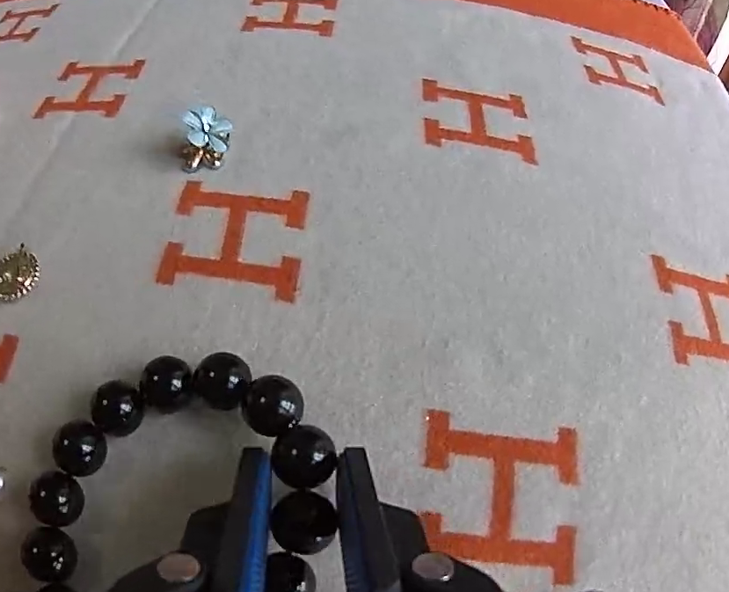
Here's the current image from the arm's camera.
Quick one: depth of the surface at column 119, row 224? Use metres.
0.172
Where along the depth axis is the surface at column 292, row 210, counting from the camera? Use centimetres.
17.9
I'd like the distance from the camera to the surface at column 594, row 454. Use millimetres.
143
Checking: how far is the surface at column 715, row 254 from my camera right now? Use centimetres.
18.8
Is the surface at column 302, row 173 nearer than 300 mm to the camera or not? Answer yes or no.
yes
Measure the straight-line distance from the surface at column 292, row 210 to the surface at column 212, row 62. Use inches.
3.9
